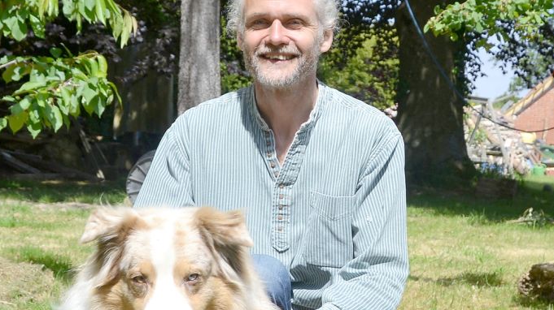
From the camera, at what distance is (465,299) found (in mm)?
7105

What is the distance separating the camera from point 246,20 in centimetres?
330

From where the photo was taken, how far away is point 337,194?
3218 millimetres

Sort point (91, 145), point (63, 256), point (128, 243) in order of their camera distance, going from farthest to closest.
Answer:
point (91, 145)
point (63, 256)
point (128, 243)

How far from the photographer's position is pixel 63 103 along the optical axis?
19.6 feet

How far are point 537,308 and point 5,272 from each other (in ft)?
14.5

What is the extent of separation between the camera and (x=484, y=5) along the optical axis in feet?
23.4

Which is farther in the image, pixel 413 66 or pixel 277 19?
pixel 413 66

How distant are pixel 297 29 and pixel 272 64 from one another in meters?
0.17

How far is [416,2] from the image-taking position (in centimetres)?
1760

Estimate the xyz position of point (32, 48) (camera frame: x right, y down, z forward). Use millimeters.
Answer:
(-4468, -1952, 14922)

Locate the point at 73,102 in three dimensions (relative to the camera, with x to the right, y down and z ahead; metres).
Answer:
(-1.48, -0.38, 5.95)

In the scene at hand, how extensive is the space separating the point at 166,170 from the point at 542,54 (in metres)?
17.5

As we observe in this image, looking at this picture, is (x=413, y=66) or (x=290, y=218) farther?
(x=413, y=66)

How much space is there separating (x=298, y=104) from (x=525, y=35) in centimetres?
447

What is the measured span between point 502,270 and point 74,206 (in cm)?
691

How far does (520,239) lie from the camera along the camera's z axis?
35.4ft

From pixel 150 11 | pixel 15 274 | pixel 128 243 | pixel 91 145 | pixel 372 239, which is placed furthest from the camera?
pixel 91 145

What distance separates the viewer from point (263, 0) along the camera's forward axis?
3211 mm

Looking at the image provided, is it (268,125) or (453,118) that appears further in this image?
(453,118)

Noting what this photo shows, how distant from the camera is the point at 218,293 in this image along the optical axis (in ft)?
8.49

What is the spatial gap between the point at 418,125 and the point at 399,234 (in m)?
15.3

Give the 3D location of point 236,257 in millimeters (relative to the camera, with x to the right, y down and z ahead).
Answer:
(-135, 343, 2673)
